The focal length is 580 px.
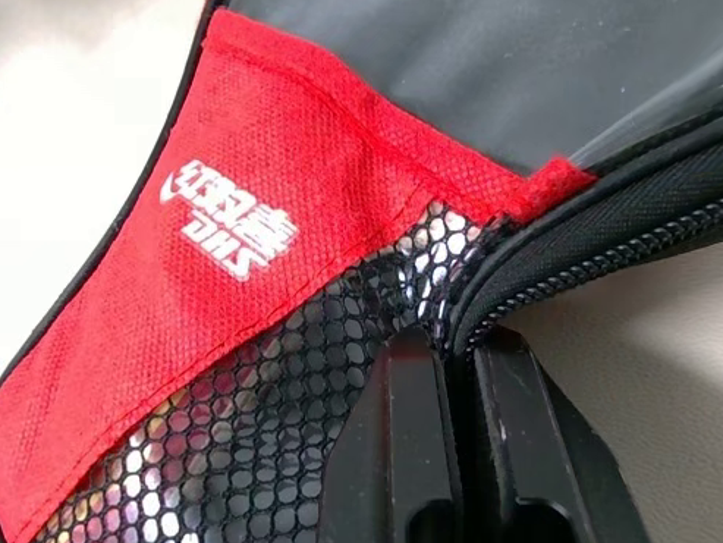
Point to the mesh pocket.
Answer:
[263, 451]

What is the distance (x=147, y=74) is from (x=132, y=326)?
0.098m

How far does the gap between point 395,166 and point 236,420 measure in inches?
2.07

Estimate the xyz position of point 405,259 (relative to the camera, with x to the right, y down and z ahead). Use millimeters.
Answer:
(8, -2, 98)

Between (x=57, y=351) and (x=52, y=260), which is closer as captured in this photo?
(x=57, y=351)

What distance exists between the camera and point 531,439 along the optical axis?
0.064 metres

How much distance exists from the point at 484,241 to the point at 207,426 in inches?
2.23

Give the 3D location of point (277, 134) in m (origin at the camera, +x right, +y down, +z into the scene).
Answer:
(-0.016, -0.027, 0.114)

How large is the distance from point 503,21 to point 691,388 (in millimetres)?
73

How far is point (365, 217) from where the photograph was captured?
10.3 centimetres

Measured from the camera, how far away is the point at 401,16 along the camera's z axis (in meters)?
0.118

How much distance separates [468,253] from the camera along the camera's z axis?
0.298 feet

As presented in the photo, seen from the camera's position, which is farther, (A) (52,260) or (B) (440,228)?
(A) (52,260)

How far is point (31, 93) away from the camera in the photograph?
19.9 cm

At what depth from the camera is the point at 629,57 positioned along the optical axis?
93 mm

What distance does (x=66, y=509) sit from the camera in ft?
0.354

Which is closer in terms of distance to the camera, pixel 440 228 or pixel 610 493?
pixel 610 493

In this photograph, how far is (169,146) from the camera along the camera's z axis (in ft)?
0.412
